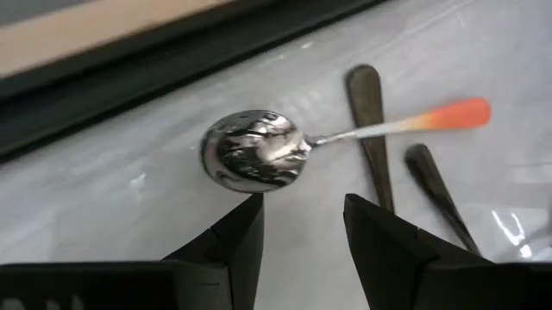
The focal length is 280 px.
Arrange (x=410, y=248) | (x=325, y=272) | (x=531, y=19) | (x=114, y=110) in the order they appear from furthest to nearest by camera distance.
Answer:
(x=531, y=19) > (x=325, y=272) > (x=114, y=110) > (x=410, y=248)

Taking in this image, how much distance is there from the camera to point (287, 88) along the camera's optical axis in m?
0.131

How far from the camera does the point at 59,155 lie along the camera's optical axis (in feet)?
0.329

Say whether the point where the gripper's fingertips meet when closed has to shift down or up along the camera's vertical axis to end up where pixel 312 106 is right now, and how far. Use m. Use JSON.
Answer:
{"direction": "up", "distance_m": 0.044}

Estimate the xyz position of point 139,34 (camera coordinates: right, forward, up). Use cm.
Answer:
(-5.1, 10.1, 4.5)

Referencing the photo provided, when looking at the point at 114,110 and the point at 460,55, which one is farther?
the point at 460,55

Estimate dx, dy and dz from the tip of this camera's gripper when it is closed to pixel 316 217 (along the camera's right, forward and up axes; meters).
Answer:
(0.007, 0.022, -0.009)

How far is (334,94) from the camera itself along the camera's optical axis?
13.9 cm

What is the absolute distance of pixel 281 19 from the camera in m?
0.124

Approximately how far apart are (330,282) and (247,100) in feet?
0.306

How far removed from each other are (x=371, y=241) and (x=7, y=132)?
0.393 feet

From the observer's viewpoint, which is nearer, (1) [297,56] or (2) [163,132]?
(2) [163,132]

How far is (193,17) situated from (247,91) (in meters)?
0.036

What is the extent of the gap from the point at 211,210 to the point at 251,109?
0.047m

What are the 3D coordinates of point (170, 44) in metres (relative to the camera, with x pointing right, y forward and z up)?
(-0.042, 0.106, 0.043)

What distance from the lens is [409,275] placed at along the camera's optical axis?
2.46 inches

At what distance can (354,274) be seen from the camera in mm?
136

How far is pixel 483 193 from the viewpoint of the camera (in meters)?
0.167

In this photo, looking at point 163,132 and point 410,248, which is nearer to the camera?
point 410,248

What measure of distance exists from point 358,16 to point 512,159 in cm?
13.6

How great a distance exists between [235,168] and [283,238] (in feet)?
0.130

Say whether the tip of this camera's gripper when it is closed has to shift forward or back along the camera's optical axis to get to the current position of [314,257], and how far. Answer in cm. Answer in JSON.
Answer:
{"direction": "forward", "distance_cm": 2.1}

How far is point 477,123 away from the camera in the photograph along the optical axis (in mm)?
168

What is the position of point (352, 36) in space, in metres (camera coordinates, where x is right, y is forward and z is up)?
(0.038, 0.144, 0.063)

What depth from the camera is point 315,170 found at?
133 mm

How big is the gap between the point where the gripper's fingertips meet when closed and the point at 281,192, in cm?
2.0

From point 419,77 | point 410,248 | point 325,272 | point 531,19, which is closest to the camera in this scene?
point 410,248
